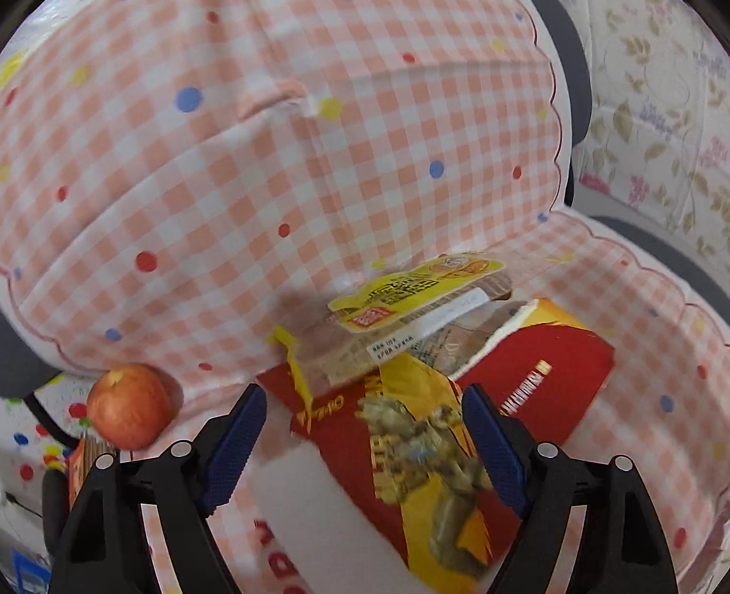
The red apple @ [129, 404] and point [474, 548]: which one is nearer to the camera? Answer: point [474, 548]
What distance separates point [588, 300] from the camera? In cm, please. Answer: 21.2 cm
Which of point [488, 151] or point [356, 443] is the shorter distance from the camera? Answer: point [356, 443]
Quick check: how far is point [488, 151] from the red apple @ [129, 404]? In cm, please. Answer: 37.3 cm
